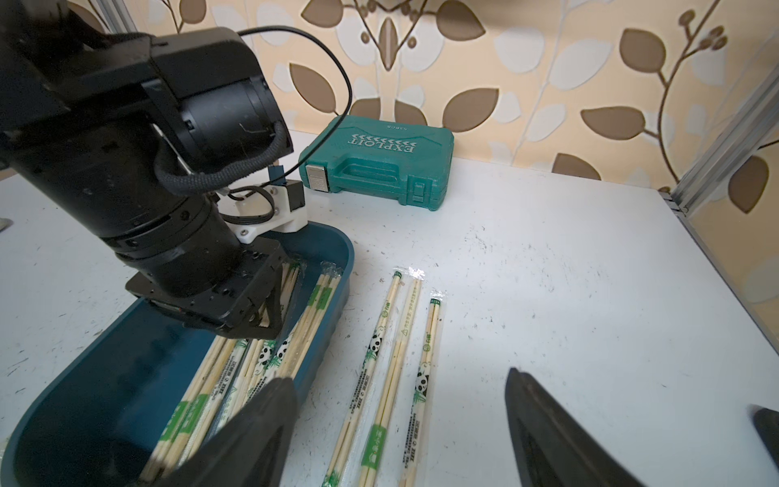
lateral delta fingertips to the smooth plastic tray at (87, 432)
No need to be exact. Spell it out. twenty-four centimetres to the left
I need to center on the green tool case at (388, 159). Shift left or right? left
Along the gripper's pointing direction, how far is the fingertip plane from the smooth plastic tray at (87, 432)? No need to be exact. Spell it out. six centimetres
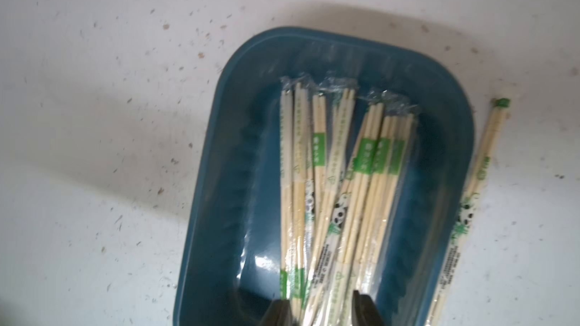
lateral delta fingertips to the smooth plastic tray at (227, 290)
No need to be exact. Spell it out. nine centimetres to the left
Along the gripper's pointing direction, how far is the fingertip plane from the smooth plastic tray at (227, 290)? No need to be exact. Spell it out. ten centimetres
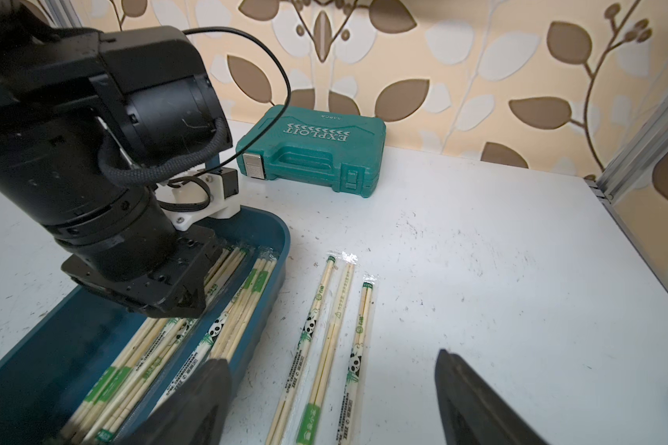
lateral delta fingertips to the green tool case at (323, 148)
No need to be exact. Spell it out. one centimetre to the left
Along the gripper's pointing direction, how far is the fingertip plane from the green tool case at (323, 148)? No need to be exact. Spell it out. forty centimetres
